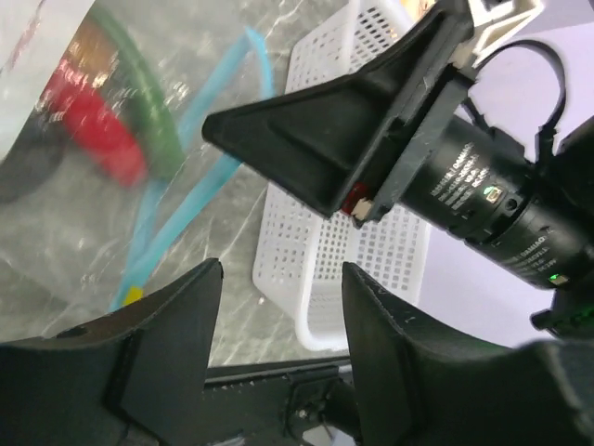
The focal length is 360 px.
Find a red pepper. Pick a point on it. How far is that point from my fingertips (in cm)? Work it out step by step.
Where the fingertips would meet: pixel (281, 268), depth: about 14.9 cm
Red pepper: pixel (89, 120), depth: about 22.8 cm
Forward = object depth - fingertip depth = 22.8 - 14.9 = 7.9 cm
Right of the fingertips: about -12.5 cm
Down from the fingertips: about -8.4 cm
Total distance = sqrt(forward^2 + right^2 + down^2) = sqrt(7.9^2 + (-12.5)^2 + (-8.4)^2) = 17.0 cm
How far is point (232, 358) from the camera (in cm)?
39.2
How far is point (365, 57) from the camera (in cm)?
43.5
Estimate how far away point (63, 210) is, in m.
0.253
